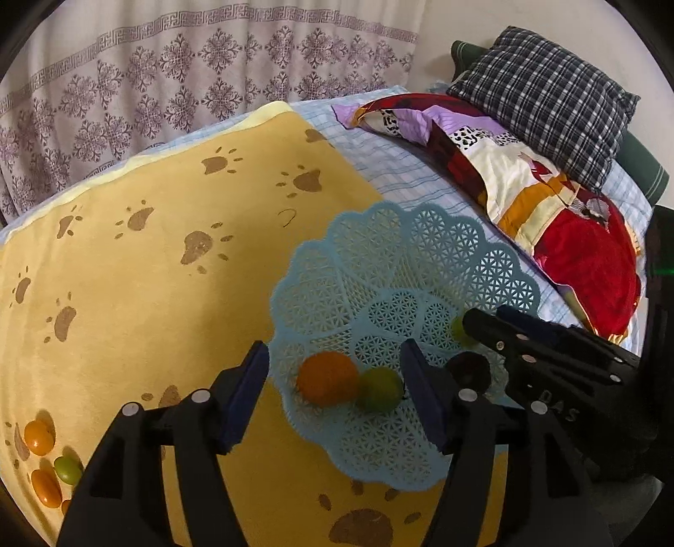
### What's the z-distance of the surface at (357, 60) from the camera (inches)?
Around 27.9 in.

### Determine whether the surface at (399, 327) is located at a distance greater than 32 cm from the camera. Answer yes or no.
no

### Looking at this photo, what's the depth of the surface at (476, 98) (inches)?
About 17.5 in.

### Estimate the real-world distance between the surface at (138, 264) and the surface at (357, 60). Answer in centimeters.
Best guess: 97.7 cm.

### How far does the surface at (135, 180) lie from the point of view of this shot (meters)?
The camera is 0.288 m from the surface at (135, 180).

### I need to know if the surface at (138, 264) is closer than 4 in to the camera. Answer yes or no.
no

